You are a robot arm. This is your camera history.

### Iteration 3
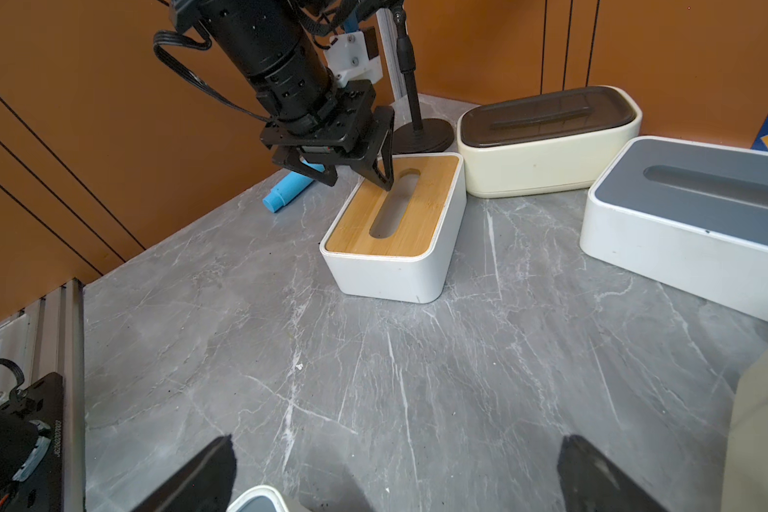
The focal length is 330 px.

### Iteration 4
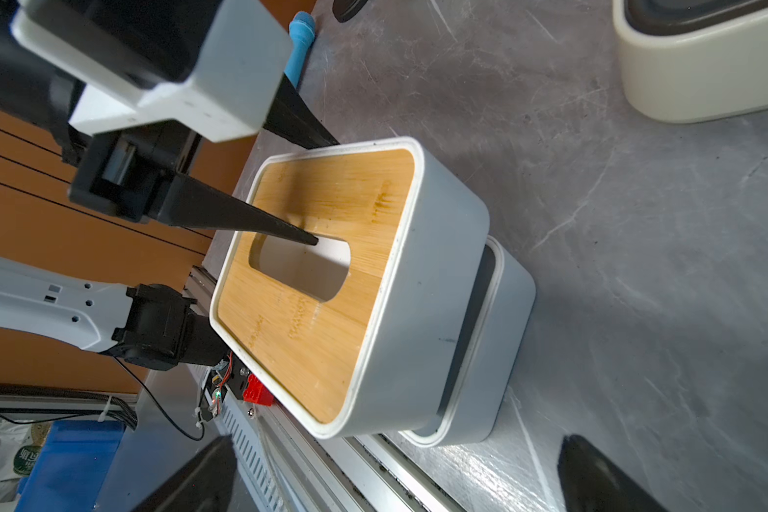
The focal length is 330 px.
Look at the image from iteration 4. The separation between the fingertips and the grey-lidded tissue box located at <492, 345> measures 5 in.
